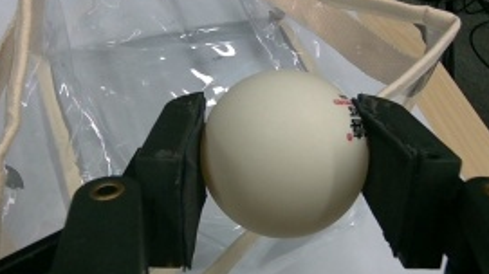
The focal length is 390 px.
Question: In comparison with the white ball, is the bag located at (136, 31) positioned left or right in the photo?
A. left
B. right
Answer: A.

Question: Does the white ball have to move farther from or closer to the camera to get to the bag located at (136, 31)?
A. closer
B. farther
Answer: B.

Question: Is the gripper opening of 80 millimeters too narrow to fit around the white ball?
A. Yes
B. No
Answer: B.

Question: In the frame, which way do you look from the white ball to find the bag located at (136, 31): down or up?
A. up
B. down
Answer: A.

